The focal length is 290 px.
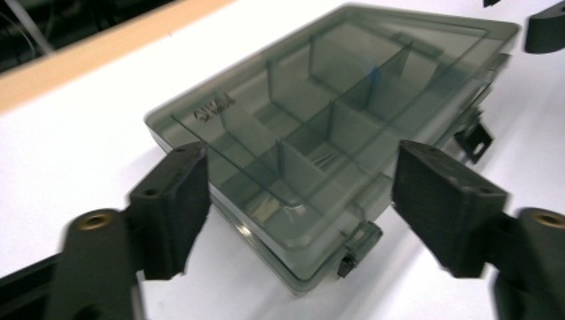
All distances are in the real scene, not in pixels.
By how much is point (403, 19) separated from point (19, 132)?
320mm

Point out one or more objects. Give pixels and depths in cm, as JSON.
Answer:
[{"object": "box", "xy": [333, 114], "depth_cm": 19.2}]

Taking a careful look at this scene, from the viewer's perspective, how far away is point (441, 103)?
0.19 meters

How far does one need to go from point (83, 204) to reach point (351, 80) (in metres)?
0.21

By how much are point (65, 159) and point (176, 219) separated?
197 mm

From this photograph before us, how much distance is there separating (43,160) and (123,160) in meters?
0.06

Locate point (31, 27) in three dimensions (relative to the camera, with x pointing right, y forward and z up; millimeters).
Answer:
(-1034, 1186, 546)

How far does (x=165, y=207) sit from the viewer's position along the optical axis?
0.224 ft

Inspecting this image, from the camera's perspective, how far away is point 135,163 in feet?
0.70

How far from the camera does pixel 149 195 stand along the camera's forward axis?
0.233 ft

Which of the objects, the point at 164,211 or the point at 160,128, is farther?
the point at 160,128

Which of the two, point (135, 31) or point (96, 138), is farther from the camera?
point (135, 31)

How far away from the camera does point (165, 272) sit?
0.239 feet

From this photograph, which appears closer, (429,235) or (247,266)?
(429,235)

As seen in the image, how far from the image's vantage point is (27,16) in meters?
1.16

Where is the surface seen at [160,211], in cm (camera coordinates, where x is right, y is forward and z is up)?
(-2.9, 6.8, -1.2)

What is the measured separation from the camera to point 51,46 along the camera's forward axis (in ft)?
4.27

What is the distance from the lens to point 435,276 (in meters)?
0.16
